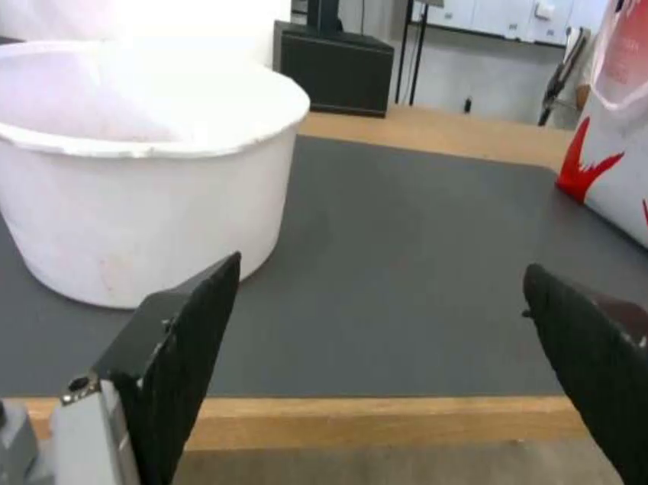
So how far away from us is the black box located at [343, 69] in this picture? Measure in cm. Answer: 64.5 cm
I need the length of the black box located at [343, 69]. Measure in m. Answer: 0.210 m
